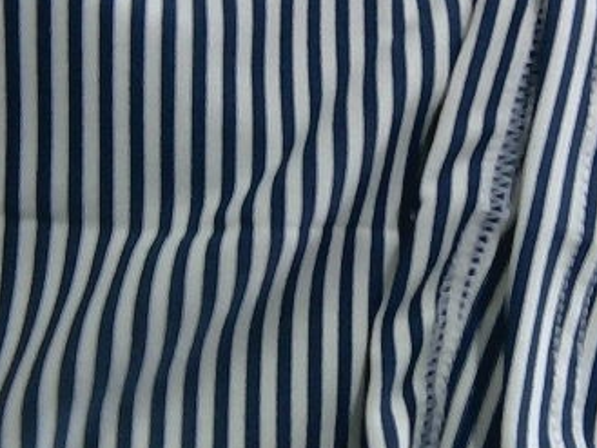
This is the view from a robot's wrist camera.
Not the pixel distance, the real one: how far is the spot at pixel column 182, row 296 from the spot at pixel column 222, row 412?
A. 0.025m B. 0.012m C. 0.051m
A. 0.025m

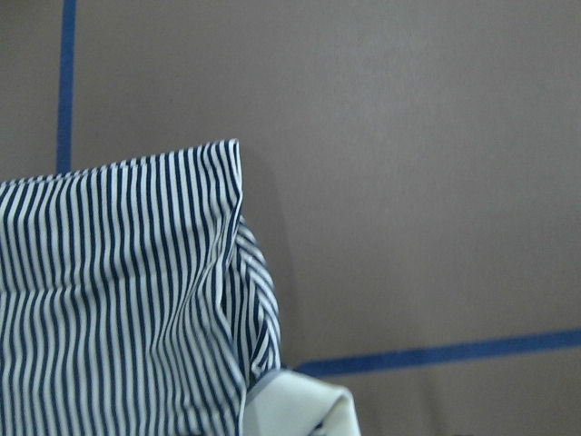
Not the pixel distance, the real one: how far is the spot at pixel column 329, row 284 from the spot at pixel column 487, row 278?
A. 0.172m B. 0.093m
B. 0.093m

